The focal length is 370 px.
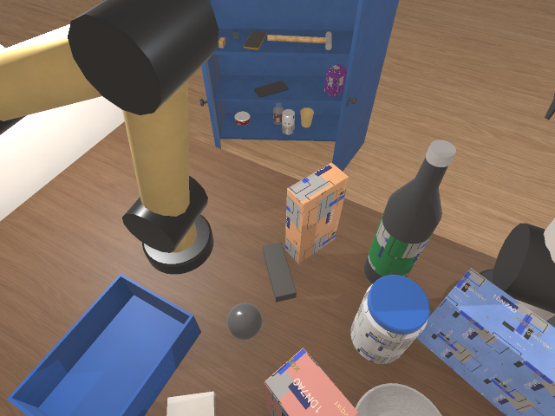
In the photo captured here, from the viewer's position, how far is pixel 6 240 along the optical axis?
0.716m

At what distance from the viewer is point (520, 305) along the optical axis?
48.2 cm

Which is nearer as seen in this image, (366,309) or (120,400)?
(366,309)

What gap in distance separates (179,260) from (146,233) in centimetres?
8.4

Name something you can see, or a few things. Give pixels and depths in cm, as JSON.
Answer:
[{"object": "jar", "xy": [389, 318], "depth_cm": 47.7}, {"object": "block", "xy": [278, 272], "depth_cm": 65.0}, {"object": "box", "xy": [314, 211], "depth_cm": 58.2}, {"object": "bottle", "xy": [409, 217], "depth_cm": 50.3}]

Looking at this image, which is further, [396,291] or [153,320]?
[153,320]

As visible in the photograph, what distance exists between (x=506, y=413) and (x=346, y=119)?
1159mm

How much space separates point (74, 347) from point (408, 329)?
18.97 inches

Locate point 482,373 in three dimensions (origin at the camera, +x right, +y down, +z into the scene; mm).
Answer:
(288, 233, 518)

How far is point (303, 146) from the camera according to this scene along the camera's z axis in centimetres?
194.1

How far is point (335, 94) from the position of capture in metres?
1.780

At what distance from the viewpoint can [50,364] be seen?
523 mm

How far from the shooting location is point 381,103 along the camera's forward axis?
7.117 feet

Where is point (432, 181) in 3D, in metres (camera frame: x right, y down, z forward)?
(0.194, -0.033, 0.463)

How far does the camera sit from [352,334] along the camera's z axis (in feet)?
1.919

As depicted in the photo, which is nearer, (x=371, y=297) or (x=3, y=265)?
(x=371, y=297)

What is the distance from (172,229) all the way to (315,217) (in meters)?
0.226

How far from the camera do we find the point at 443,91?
2243mm
